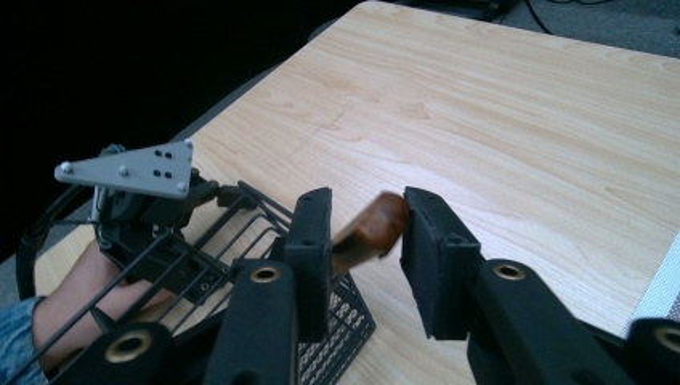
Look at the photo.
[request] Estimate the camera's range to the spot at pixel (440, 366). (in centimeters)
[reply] About 23.8 cm.
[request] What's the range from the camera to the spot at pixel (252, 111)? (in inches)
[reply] 18.2 in from the camera.
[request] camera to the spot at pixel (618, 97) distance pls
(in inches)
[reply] 13.1 in or so.
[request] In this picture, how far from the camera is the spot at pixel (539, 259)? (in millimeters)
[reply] Around 262 mm.
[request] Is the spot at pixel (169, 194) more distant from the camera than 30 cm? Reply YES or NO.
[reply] NO
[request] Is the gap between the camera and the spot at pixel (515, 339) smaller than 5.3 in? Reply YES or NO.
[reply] YES
